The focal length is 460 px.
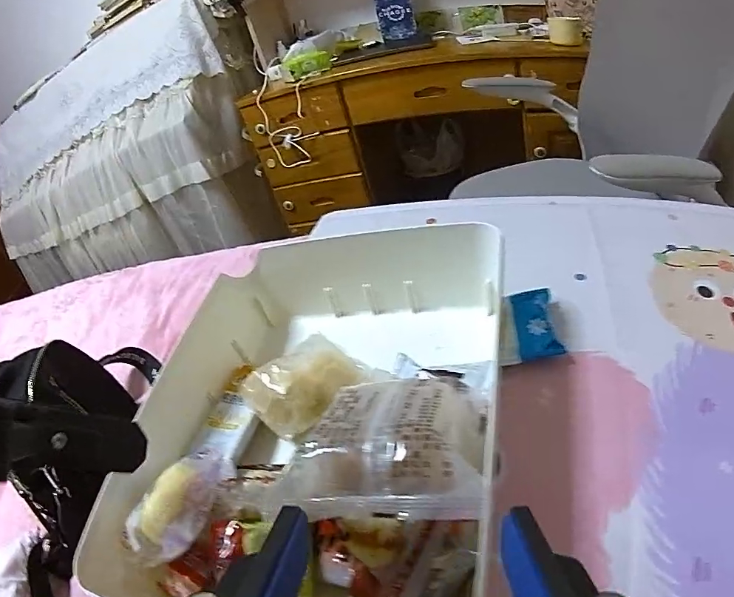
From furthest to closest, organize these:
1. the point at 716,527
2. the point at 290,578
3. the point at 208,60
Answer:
the point at 208,60
the point at 716,527
the point at 290,578

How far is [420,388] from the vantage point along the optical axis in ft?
0.81

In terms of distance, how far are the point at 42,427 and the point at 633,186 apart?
629mm

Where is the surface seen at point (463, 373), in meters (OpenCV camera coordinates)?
(0.070, 0.053, 0.317)

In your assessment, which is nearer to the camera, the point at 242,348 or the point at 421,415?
the point at 421,415

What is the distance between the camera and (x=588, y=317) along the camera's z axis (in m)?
0.36

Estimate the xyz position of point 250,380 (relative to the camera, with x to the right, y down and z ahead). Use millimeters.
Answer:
(-89, 60, 334)

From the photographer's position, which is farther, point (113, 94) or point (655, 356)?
point (113, 94)

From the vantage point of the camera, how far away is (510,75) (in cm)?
106.7

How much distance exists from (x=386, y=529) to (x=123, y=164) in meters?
1.63

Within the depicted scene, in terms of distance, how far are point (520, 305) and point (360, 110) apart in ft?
3.52

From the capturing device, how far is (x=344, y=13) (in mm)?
1507

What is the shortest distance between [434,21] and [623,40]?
0.91m

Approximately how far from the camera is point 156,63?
51.29 inches

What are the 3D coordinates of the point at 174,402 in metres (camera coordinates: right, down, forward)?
(-0.150, 0.073, 0.322)

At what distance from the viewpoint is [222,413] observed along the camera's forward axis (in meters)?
0.35

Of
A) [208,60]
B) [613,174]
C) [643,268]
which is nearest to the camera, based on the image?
[643,268]

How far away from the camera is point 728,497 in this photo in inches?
7.99

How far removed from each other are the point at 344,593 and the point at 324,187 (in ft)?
4.43

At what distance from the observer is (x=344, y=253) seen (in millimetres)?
393

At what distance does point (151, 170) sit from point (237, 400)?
1.35 metres

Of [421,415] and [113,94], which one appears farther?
[113,94]

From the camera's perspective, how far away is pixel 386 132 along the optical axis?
157.9 cm
